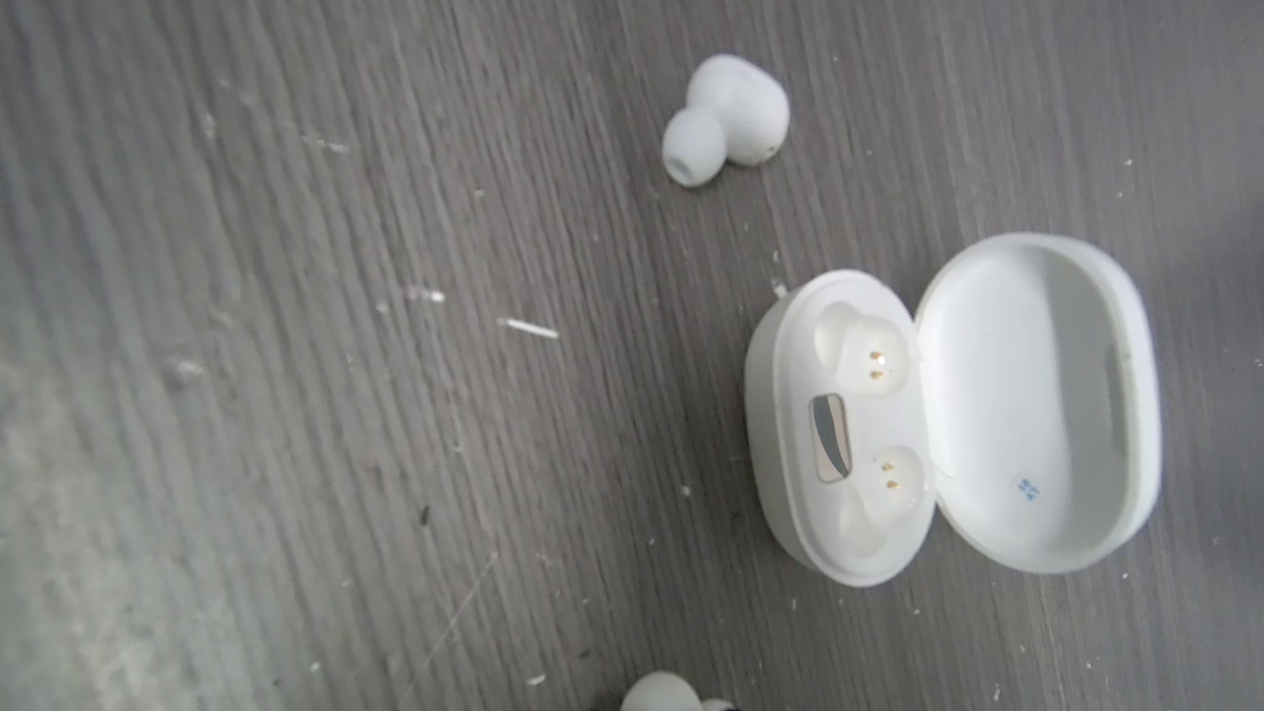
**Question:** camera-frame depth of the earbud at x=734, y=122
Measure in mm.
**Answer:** That's 105 millimetres.

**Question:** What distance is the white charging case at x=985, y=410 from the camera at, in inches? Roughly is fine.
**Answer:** The white charging case at x=985, y=410 sits about 4 inches away.

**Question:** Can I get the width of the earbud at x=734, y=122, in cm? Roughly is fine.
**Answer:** The earbud at x=734, y=122: about 2 centimetres.

